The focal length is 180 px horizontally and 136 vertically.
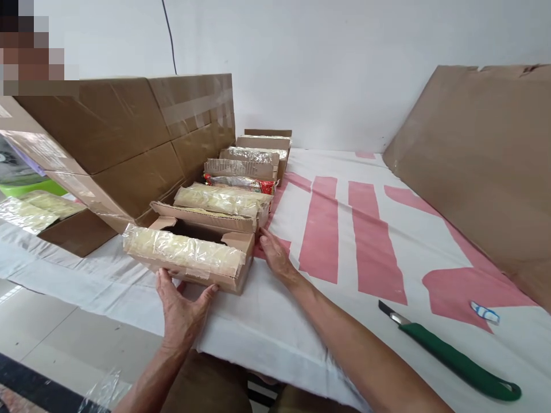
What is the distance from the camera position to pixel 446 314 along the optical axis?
392 millimetres

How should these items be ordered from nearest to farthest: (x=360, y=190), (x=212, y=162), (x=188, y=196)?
1. (x=188, y=196)
2. (x=212, y=162)
3. (x=360, y=190)

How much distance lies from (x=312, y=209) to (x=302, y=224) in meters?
0.092

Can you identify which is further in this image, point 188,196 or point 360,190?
point 360,190

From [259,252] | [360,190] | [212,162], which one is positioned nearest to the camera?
[259,252]

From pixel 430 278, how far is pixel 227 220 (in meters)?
0.467

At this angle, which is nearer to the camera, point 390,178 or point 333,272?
point 333,272

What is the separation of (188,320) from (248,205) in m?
0.279

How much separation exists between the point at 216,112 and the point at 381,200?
65.6cm

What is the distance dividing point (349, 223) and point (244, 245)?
1.228ft

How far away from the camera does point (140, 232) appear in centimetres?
28.1

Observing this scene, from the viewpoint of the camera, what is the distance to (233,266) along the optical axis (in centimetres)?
26.3

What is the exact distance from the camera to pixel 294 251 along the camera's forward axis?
0.469 m

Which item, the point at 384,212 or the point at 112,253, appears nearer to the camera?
the point at 112,253

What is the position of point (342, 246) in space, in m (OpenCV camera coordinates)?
(0.166, 0.137, 0.500)

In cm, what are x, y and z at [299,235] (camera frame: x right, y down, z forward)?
(6.3, 10.5, 51.9)

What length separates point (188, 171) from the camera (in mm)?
488

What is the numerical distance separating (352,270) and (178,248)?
0.388m

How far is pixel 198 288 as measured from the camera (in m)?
0.361

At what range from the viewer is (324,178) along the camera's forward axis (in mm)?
778

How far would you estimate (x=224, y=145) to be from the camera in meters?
0.671

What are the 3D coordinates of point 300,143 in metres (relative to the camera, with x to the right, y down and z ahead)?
(0.129, -0.464, 1.043)

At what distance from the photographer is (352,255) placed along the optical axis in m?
0.479
